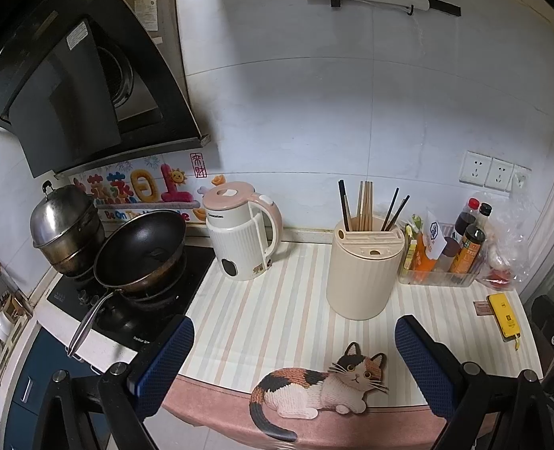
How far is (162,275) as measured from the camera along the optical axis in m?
0.544

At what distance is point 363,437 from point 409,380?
15.4 centimetres

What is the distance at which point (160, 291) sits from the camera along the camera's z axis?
0.562 meters

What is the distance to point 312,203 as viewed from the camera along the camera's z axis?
67.3 centimetres

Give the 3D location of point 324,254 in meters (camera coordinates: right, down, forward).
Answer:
(0.140, 0.085, 0.702)

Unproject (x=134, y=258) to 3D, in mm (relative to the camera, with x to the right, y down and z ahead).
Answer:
(-446, 94, 663)

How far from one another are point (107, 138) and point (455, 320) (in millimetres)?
906

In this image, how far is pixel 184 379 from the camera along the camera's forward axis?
42.4cm

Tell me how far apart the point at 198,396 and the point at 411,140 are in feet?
2.441

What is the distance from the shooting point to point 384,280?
0.427 metres

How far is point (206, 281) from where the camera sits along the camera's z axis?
0.656 m

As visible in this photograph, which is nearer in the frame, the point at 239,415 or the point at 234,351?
the point at 239,415

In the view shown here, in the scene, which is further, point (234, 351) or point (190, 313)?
point (190, 313)

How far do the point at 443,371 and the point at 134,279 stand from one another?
737 mm

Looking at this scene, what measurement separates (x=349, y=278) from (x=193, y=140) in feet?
1.500

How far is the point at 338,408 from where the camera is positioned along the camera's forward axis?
0.353m

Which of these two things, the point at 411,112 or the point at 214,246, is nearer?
the point at 411,112

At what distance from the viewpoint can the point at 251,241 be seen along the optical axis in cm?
59.1

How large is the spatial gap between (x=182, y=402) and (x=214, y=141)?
632 millimetres

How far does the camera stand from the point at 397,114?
18.29 inches

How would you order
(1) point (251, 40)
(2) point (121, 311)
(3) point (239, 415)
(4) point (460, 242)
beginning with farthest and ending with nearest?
(2) point (121, 311)
(4) point (460, 242)
(1) point (251, 40)
(3) point (239, 415)

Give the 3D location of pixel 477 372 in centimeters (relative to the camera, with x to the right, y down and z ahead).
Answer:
(7.3, 5.2, 5.3)

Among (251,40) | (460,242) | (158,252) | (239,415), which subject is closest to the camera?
(239,415)
